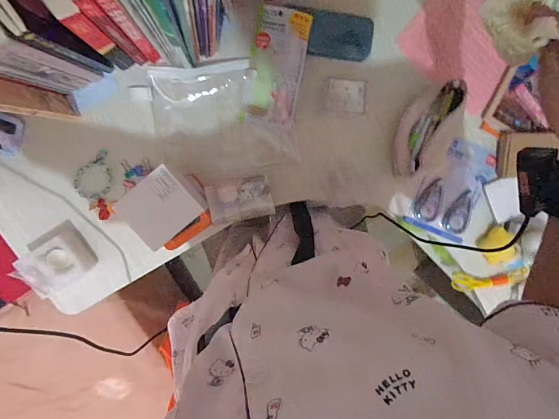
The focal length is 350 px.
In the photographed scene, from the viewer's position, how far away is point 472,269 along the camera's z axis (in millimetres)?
681

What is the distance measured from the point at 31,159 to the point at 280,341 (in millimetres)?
591

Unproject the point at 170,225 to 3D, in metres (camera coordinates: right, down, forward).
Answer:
(-0.161, 0.023, 0.533)

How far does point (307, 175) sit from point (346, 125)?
0.12m

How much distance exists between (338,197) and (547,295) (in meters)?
0.38

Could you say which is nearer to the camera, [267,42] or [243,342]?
[243,342]

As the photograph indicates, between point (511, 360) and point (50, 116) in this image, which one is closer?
point (511, 360)

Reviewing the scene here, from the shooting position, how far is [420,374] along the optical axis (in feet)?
0.64

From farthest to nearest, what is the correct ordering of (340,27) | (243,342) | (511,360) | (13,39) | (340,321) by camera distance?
(340,27) → (13,39) → (243,342) → (340,321) → (511,360)

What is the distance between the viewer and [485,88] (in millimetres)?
606

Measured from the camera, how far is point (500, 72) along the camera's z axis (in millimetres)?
585

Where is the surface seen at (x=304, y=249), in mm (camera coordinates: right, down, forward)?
(33, 50, 445)

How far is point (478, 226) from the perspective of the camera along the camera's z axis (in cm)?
65.3

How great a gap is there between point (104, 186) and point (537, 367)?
0.65m

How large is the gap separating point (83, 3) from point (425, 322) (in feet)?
1.53

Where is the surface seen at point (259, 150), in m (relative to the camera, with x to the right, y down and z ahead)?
(-0.036, -0.111, 0.648)

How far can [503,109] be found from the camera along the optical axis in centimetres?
60.3

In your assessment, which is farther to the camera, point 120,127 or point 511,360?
point 120,127

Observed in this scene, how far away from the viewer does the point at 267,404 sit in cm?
21.5

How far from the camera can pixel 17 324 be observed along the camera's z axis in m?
0.94

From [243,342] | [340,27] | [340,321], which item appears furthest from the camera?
[340,27]

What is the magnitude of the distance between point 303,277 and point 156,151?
1.331 ft

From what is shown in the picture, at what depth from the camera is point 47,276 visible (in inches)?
24.47
